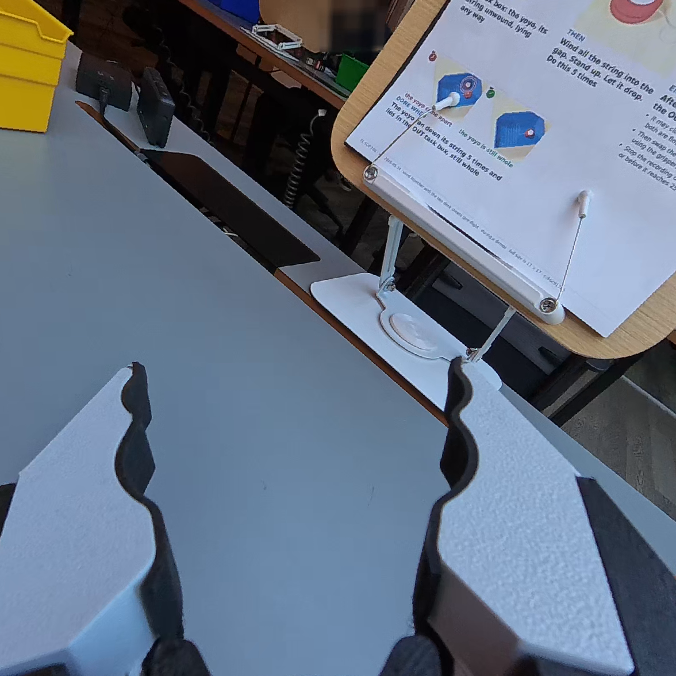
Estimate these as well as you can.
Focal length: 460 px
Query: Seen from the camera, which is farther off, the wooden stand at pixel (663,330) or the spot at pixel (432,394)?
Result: the spot at pixel (432,394)
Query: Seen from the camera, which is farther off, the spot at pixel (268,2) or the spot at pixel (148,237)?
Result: the spot at pixel (268,2)
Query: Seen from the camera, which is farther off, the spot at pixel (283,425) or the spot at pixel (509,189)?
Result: the spot at pixel (509,189)
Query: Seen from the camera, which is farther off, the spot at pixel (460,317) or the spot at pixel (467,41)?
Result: the spot at pixel (460,317)
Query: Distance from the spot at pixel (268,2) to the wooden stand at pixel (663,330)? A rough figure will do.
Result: 2.27 meters
